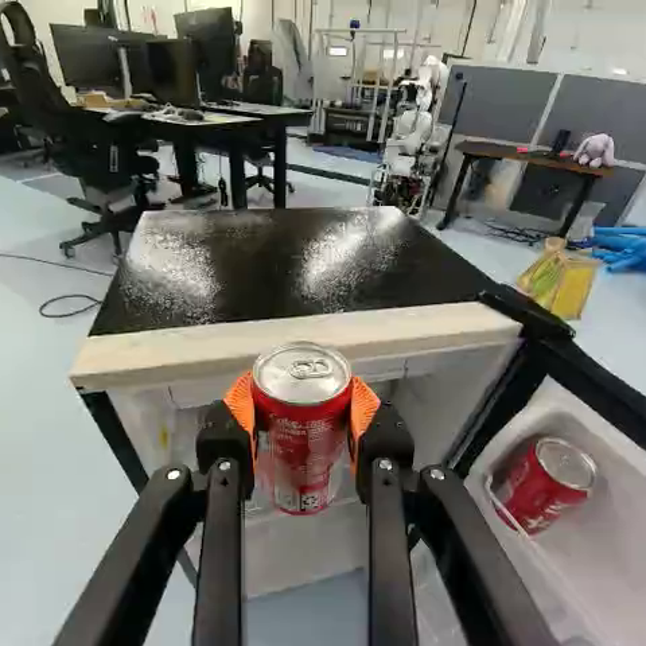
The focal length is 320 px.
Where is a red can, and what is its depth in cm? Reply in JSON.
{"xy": [302, 451], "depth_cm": 17.2}
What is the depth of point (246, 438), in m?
0.139
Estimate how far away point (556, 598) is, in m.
0.305
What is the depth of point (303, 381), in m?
0.167
